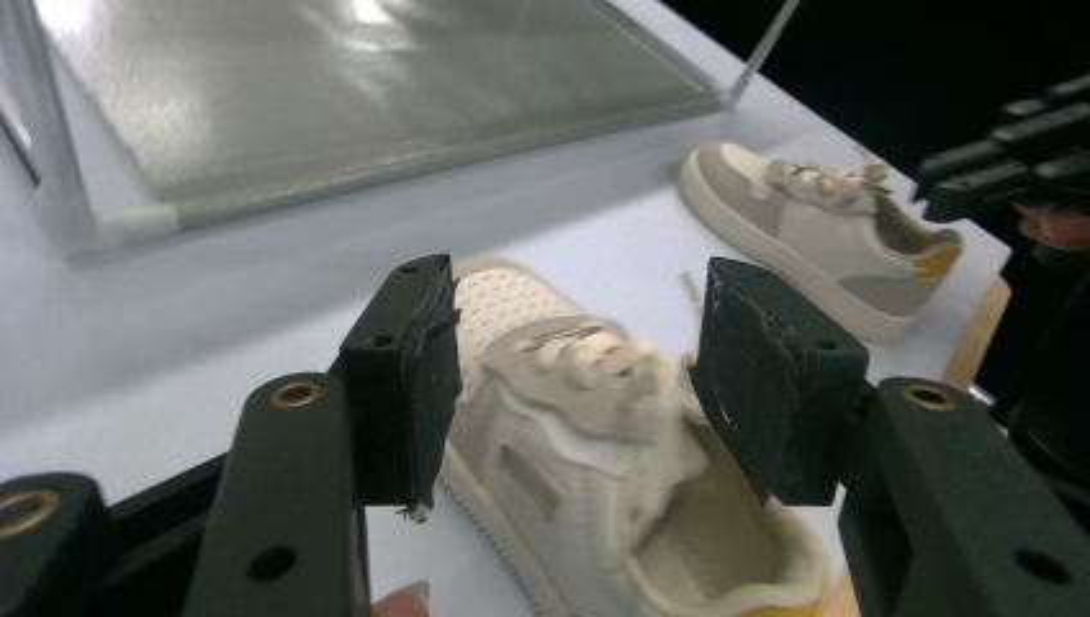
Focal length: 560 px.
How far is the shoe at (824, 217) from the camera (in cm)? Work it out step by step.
Physical size ≈ 14.4 cm
Endpoints: (726, 145), (928, 294)
Size in pixels = √((928 − 726)² + (294 − 145)²) = 251 px
Depth = focal length × physical size ÷ size in pixels = 560 × 14.4 ÷ 251 = 32.1 cm
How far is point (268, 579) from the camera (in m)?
0.05
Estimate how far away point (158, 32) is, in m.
0.28
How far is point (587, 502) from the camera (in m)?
0.14
